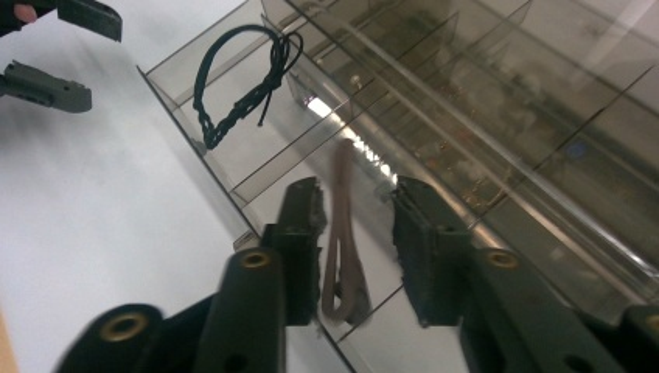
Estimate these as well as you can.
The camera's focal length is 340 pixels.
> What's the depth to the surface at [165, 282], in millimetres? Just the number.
220
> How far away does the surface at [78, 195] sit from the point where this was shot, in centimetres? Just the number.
25.2
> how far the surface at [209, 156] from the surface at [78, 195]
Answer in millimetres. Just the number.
104
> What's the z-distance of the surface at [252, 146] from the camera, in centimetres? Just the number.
24.9
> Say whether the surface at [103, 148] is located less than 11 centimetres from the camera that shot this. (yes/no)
No
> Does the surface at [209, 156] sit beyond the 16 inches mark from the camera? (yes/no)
No
